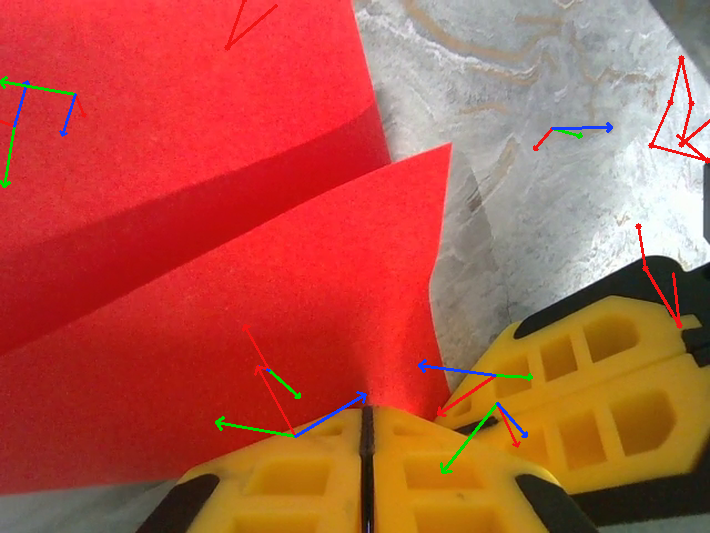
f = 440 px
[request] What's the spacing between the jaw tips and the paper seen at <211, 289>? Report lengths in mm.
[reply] It's 48 mm.
